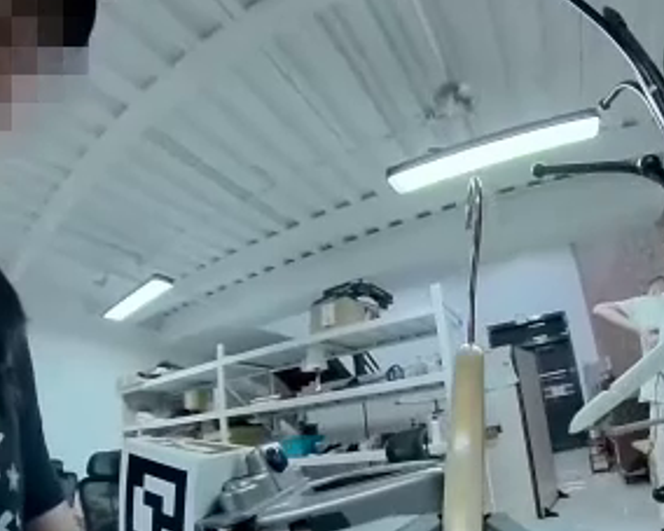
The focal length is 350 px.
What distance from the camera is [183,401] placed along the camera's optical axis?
134.90 inches

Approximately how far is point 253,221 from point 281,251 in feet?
1.408

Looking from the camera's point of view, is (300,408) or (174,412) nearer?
(300,408)

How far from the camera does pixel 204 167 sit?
7.873 ft

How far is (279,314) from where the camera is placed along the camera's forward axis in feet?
11.494

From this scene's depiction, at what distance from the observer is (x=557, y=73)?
156.0 cm

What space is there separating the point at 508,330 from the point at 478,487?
3.788 metres

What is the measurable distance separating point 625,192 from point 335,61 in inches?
79.94

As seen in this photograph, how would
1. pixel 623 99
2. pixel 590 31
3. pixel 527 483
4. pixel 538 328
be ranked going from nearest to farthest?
1. pixel 590 31
2. pixel 623 99
3. pixel 527 483
4. pixel 538 328

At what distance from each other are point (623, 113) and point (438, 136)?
114.6cm

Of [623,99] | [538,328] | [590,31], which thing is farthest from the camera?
[538,328]

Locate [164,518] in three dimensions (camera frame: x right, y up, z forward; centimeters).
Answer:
(-9.8, -12.1, 16.3)

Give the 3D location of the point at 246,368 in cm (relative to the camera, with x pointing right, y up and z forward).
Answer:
(-71.8, -80.0, 295.0)

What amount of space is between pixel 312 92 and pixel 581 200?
185.8cm

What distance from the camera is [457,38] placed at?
1.527 metres

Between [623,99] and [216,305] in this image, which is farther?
[216,305]

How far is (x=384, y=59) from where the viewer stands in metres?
1.690

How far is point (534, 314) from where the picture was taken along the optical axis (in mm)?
3174

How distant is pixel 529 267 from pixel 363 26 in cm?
281.9

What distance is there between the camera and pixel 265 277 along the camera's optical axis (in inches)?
139.16

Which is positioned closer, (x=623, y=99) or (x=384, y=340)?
(x=623, y=99)

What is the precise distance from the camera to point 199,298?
13.028 feet

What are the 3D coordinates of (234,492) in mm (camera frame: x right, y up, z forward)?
(-58, -112, 170)
